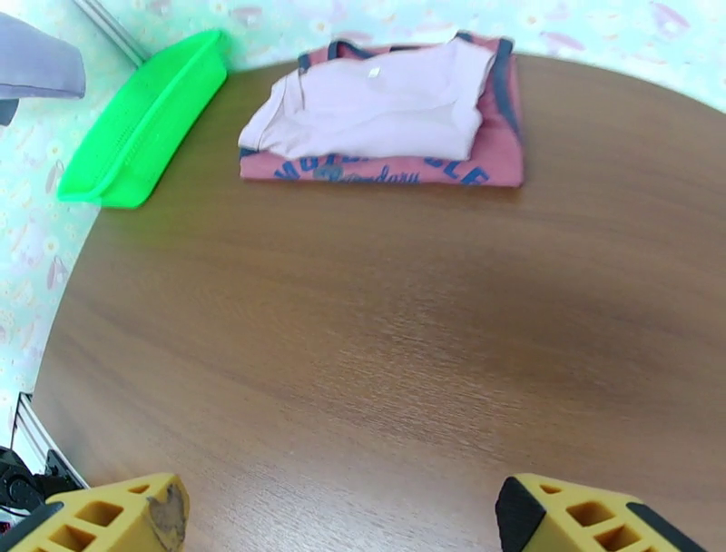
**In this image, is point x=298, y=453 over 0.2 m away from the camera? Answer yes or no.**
yes

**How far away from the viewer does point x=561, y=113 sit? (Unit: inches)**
about 12.9 in

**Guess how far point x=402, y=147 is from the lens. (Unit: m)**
about 0.332 m

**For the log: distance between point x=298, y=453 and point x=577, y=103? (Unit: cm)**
about 46.0 cm

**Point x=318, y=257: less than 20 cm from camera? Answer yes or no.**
no

